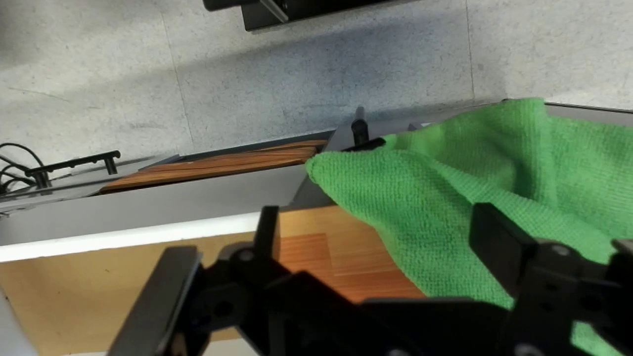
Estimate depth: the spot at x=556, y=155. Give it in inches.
~7.5 in
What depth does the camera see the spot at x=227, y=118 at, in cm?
~82.0 cm
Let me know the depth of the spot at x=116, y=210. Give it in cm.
~32.6 cm
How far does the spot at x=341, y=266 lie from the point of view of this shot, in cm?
~22.7 cm
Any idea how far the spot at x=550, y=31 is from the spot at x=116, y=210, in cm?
~74.1 cm
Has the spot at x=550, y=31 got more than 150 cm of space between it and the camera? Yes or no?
no
